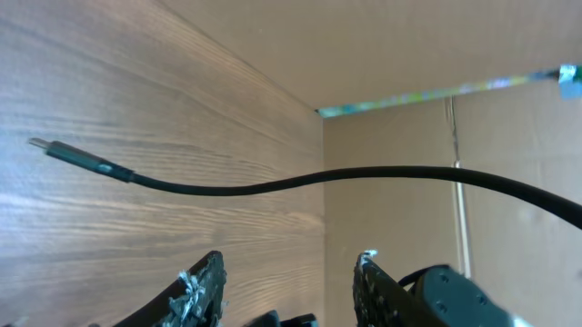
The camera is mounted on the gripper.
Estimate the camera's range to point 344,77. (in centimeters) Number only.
84.9

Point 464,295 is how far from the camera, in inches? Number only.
8.1

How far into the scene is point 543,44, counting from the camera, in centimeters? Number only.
68.2

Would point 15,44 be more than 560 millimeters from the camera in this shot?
no

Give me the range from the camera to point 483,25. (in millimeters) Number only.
619

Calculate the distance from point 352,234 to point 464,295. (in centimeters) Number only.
82.3

